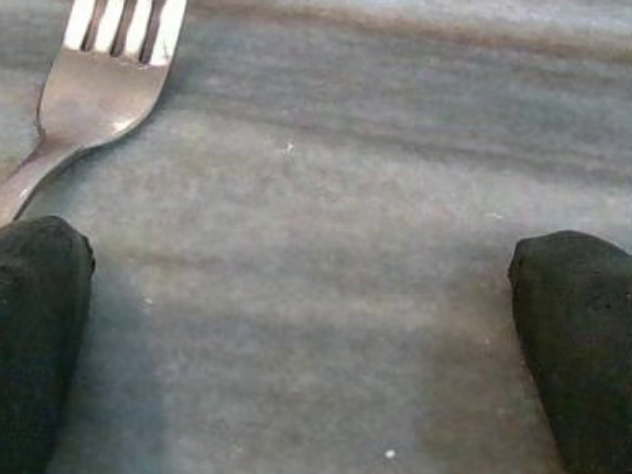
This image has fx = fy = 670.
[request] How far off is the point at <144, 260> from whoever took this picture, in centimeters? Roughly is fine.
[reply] 10 centimeters.
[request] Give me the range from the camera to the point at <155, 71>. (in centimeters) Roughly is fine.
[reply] 12 centimeters.
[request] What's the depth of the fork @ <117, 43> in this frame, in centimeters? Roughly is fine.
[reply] 12 centimeters.
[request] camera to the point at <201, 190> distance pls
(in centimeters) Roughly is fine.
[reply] 11 centimeters.
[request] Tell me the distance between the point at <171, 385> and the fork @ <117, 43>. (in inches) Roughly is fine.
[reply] 3 inches.
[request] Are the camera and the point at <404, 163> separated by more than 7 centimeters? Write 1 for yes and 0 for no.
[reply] 1
